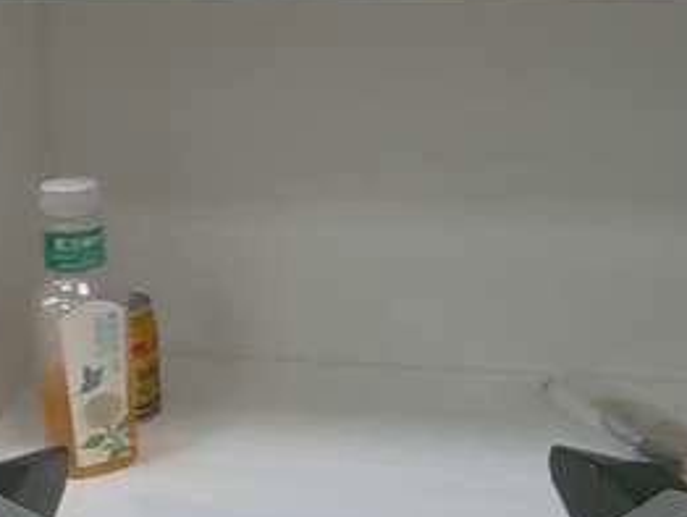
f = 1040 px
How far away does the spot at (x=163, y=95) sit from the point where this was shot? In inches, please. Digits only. 33.5
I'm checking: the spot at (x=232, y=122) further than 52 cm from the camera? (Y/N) Y.
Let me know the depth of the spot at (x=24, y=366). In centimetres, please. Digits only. 83.3
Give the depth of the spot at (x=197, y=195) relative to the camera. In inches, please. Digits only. 34.4
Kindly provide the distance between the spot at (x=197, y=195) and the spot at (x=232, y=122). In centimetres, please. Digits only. 7.1
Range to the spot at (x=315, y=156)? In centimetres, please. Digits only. 84.9
